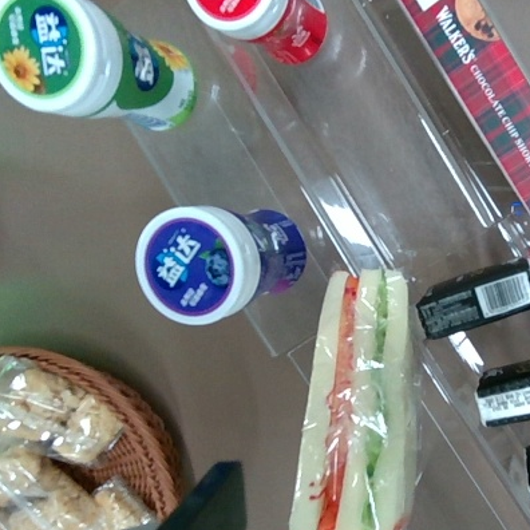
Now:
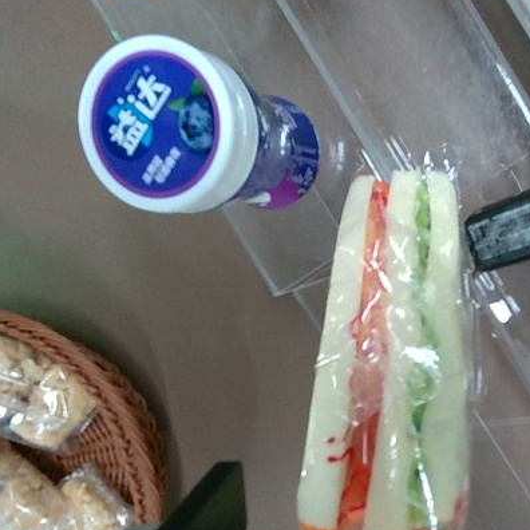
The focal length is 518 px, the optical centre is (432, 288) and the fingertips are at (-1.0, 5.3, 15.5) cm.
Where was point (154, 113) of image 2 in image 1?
[188, 259]
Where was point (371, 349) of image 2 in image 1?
[340, 418]
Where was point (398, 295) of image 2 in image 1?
[360, 375]
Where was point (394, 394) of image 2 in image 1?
[355, 452]
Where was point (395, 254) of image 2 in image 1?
[360, 342]
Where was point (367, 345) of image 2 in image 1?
[338, 415]
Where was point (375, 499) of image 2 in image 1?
[341, 524]
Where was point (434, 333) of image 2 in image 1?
[385, 404]
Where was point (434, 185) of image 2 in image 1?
[391, 283]
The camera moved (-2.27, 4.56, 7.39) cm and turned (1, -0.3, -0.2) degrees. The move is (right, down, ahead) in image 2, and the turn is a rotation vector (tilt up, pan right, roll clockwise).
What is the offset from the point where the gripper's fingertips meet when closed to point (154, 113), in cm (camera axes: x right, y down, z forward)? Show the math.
Same point in image 1: (188, 259)
Lens distortion: small
Corrected for the turn = (188, 259) rotated by (-1, 0.3, 0.2) degrees = (192, 267)
Disparity in y = 267 − 113 = 154 px
Pixels from centre = 267 − 288 = -21 px
Depth = (focal length × move down − pixels from centre × move ahead) / disparity = (518 × 4.56 − (-21) × 7.39) / 154 = (2362.08 − (-155.19)) / 154 = 2517.27 / 154 = 16.3 cm
Right of the camera = (x − centre x) × depth / focal length = (154 − 432) × 16.3 / 518 = -8.7 cm
Down from the camera = (y − centre y) × depth / focal length = (113 − 288) × 16.3 / 518 = -5.5 cm
From the fingertips = (right, down, depth) − fingertips = (-8.7, -5.5, 16.3) − (-1.0, 5.3, 15.5) = (-7.7, -10.8, 0.8) cm
Between the fingers? no
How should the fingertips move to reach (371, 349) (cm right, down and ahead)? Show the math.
Same point in image 1: (340, 418)
Lens distortion: small
Corrected for the turn = (340, 418) rotated by (-1, 0.3, 0.2) degrees = (342, 427)
Disparity in y = 427 − 349 = 78 px
Pixels from centre = 427 − 288 = 139 px
Depth = (focal length × move down − pixels from centre × move ahead) / disparity = (518 × 4.56 − 139 × 7.39) / 78 = (2362.08 − 1027.21) / 78 = 1334.87 / 78 = 17.1 cm
Right of the camera = (x − centre x) × depth / focal length = (371 − 432) × 17.1 / 518 = -2.0 cm
Down from the camera = (y − centre y) × depth / focal length = (349 − 288) × 17.1 / 518 = 2.0 cm
From the fingertips = (right, down, depth) − fingertips = (-2.0, 2.0, 17.1) − (-1.0, 5.3, 15.5) = (-1.0, -3.3, 1.6) cm
Between the fingers? no
